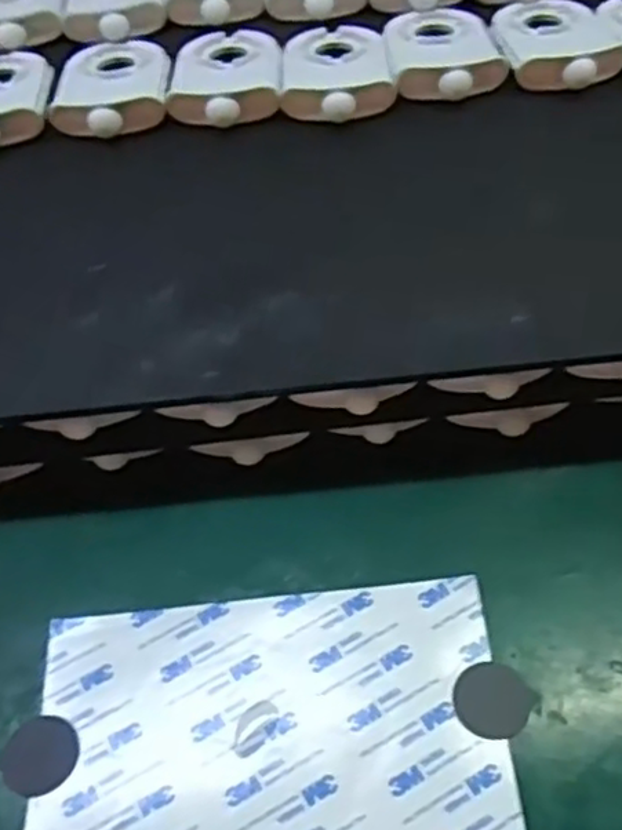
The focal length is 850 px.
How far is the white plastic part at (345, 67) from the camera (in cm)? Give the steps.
Edges: (281, 87), (397, 88)
Physical size ≈ 6.2 cm
Apparent size = √((397 - 281)² + (88 - 87)²) = 116 px
Distance = focal length · physical size / apparent size = 850 · 6.2 / 116 = 45.4 cm
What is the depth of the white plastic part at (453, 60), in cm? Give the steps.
Edges: (389, 63), (507, 63)
Physical size ≈ 6.5 cm
Apparent size = 507 - 389 = 118 px
Distance = focal length · physical size / apparent size = 850 · 6.5 / 118 = 46.8 cm
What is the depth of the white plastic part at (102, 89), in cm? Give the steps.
Edges: (55, 89), (167, 89)
Physical size ≈ 6.0 cm
Apparent size = 167 - 55 = 112 px
Distance = focal length · physical size / apparent size = 850 · 6.0 / 112 = 45.5 cm
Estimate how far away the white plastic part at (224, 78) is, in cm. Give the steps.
Edges: (171, 79), (280, 79)
Physical size ≈ 5.9 cm
Apparent size = 280 - 171 = 109 px
Distance = focal length · physical size / apparent size = 850 · 5.9 / 109 = 46.0 cm
